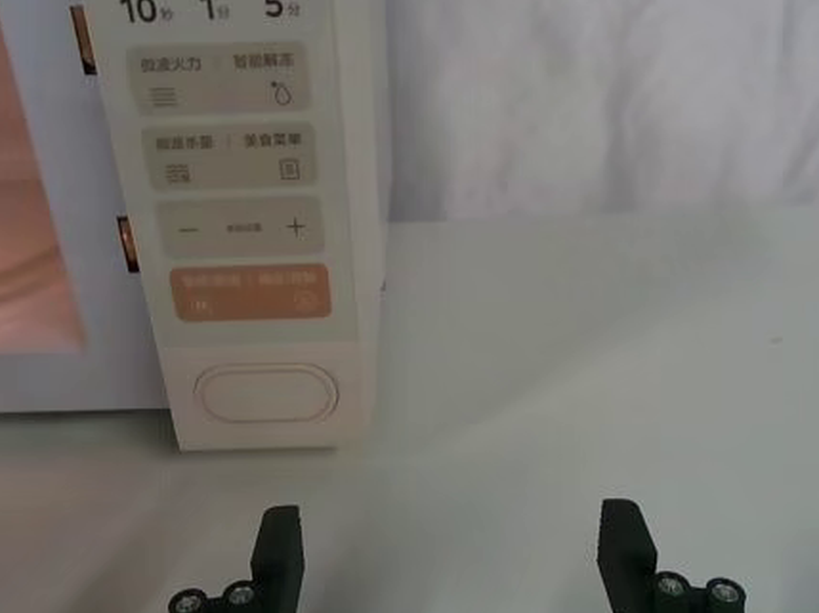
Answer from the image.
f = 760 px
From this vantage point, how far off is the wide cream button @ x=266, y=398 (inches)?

Depth: 11.9 inches.

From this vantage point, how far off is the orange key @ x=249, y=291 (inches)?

Depth: 10.9 inches.

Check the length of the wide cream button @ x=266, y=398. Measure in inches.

Around 2.2 inches, longest side.

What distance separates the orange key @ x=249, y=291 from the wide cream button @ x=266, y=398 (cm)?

Somewhere around 4.9 centimetres.

